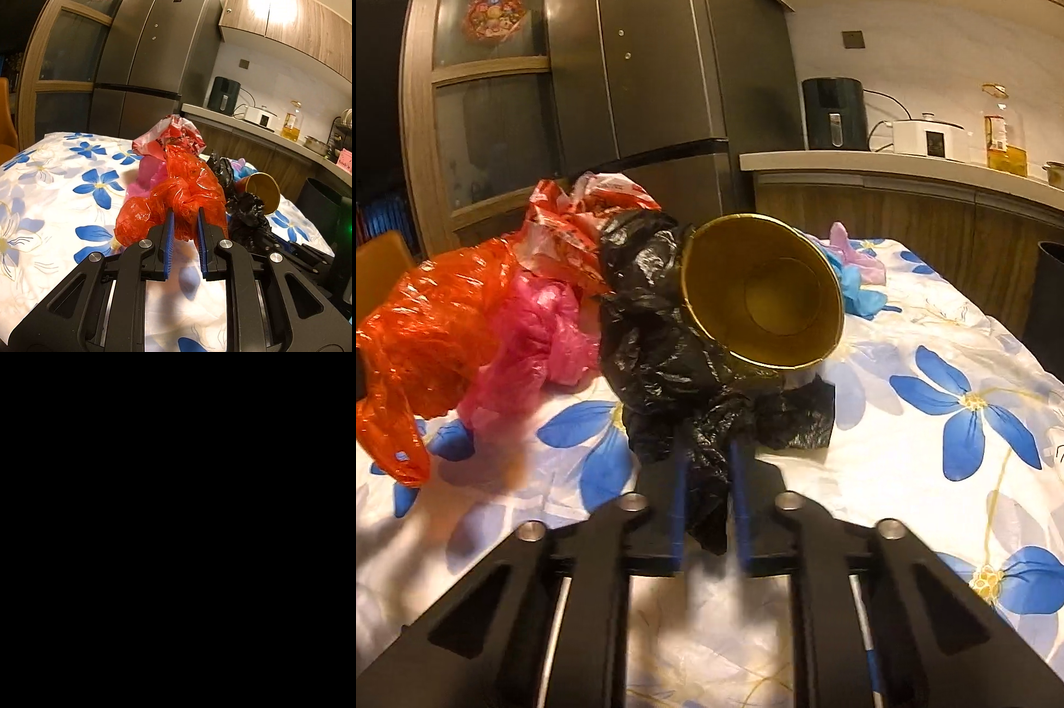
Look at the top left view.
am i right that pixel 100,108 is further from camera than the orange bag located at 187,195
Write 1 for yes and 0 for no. 1
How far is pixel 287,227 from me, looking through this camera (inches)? It's roughly 11.0 in from the lens.
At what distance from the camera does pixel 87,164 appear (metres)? 0.311 m from the camera.
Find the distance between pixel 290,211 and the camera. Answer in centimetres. It's 33.4 cm away.
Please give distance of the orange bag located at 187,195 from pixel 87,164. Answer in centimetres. About 27.1 cm.
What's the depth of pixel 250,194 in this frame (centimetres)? Roughly 20.9 cm from the viewpoint.
